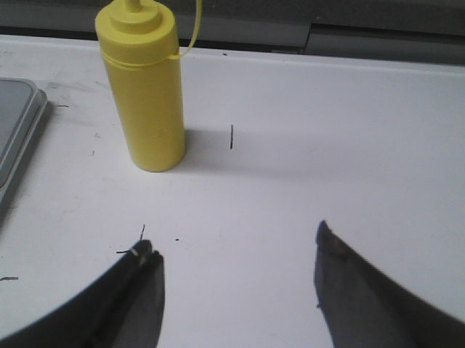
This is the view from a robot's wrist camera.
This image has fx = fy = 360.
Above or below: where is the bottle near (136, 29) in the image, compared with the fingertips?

Above.

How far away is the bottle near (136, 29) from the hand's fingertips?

About 20.8 centimetres.

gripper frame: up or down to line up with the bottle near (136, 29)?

Up.

